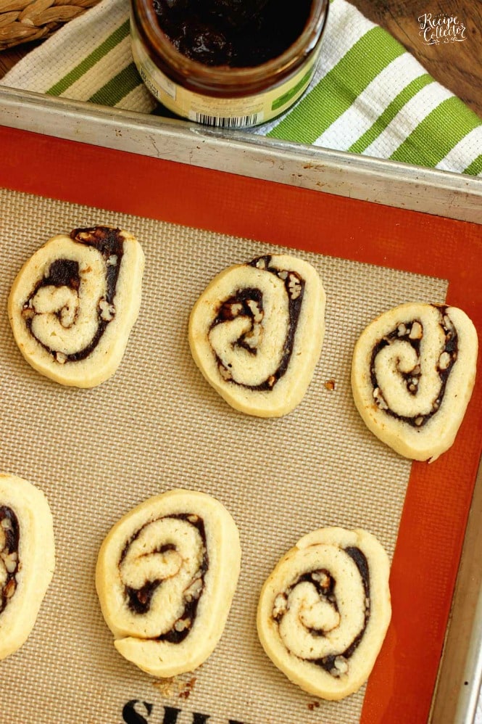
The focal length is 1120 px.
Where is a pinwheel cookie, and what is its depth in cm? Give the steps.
Location: (169, 581)
Edge pixels: (152, 674), (187, 491)
Apparent size = √((187 − 152)² + (674 − 491)²) = 186 px
Actual size ≈ 7.3 cm
Depth = focal length × actual size ÷ apparent size = 1120 × 7.3 ÷ 186 = 44.0 cm
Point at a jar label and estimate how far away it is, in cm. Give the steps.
Location: (220, 106)
Edge pixels: (143, 81), (293, 103)
Apparent size = √((293 − 143)² + (103 − 81)²) = 152 px
Actual size ≈ 5.6 cm
Depth = focal length × actual size ÷ apparent size = 1120 × 5.6 ÷ 152 = 41.3 cm
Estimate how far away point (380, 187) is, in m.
0.451
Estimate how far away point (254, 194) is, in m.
0.460
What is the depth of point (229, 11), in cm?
41.8
